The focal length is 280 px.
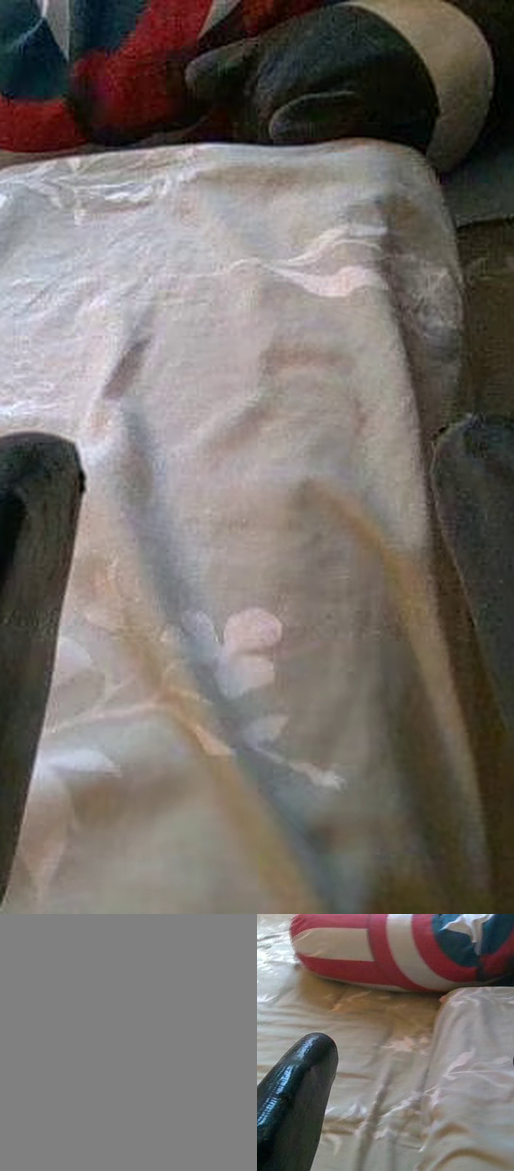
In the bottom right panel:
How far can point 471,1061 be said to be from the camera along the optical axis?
436 mm

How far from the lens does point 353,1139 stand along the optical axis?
437 mm

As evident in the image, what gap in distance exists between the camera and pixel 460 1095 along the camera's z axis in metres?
0.384

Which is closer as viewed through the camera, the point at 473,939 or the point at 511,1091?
the point at 511,1091

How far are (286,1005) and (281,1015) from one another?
0.042 m

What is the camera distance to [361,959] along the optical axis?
671 mm

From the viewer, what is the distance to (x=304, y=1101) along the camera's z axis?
74 millimetres

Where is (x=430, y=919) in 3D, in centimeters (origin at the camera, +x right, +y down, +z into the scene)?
(10.6, -28.9, 63.8)

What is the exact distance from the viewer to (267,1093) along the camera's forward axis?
6.7 cm

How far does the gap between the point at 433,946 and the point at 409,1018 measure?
17.5 centimetres

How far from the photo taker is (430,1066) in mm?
500

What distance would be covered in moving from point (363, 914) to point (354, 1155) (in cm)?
53.5

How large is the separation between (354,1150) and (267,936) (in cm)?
86.7

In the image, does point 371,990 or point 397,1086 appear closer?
point 397,1086

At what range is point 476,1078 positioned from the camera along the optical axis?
40.5cm

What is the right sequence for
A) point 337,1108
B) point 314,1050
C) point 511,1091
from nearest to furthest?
point 314,1050, point 511,1091, point 337,1108

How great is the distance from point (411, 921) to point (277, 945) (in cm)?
52.0

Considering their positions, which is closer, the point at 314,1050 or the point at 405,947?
the point at 314,1050

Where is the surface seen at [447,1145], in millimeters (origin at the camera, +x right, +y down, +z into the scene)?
(75, 126, 335)

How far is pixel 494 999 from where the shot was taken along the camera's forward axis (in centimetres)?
56.2

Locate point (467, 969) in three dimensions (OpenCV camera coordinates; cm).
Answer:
(19.1, -17.2, 63.5)

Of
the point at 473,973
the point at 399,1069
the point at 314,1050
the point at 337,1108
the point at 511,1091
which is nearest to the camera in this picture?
the point at 314,1050

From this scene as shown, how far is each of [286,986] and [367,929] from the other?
0.276 metres
